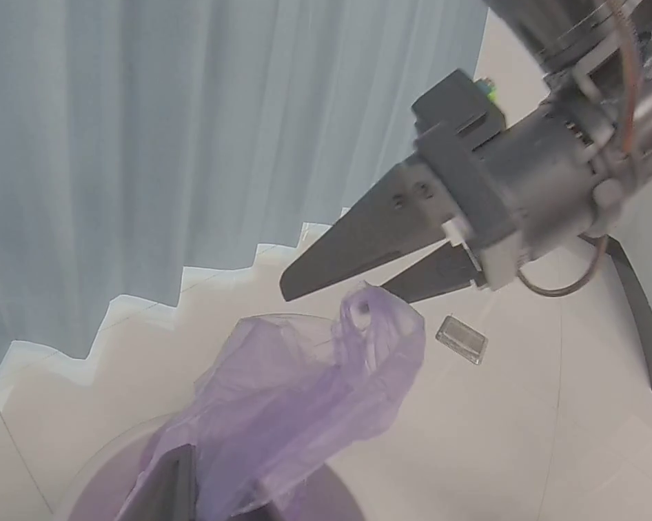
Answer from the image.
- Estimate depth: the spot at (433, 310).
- The spot at (433, 310) sits about 0.971 m away.
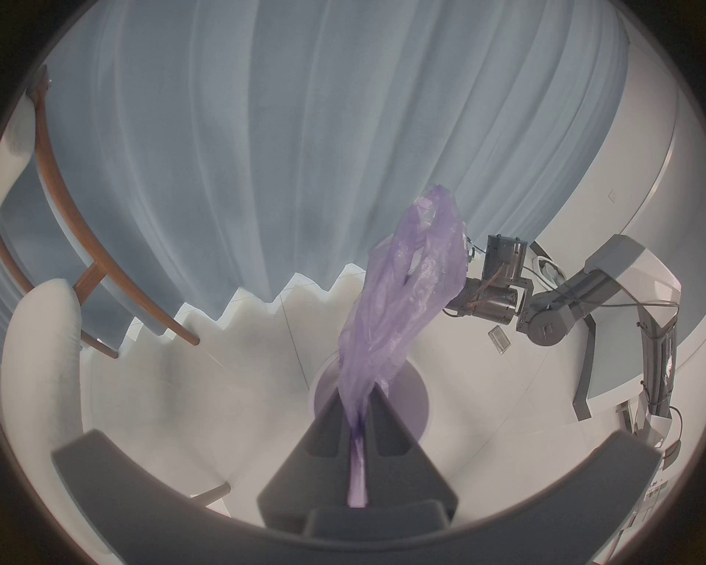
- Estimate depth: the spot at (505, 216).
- The spot at (505, 216) sits about 0.795 m away.
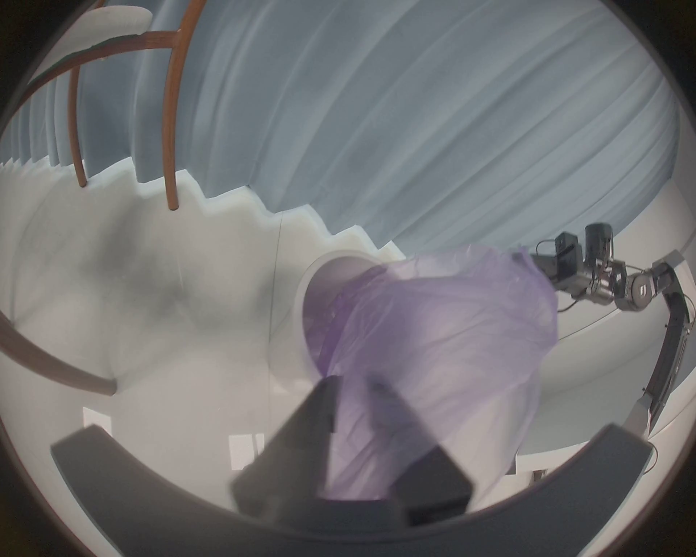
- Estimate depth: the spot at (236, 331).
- The spot at (236, 331) sits about 0.341 m away.
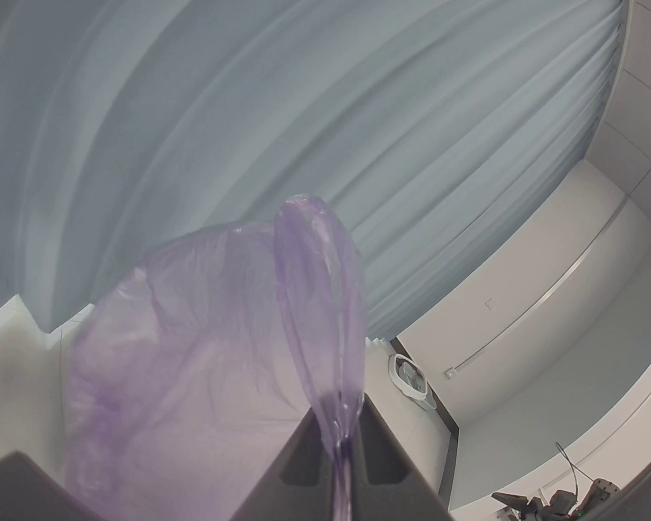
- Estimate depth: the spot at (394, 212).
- The spot at (394, 212) sits about 0.702 m away.
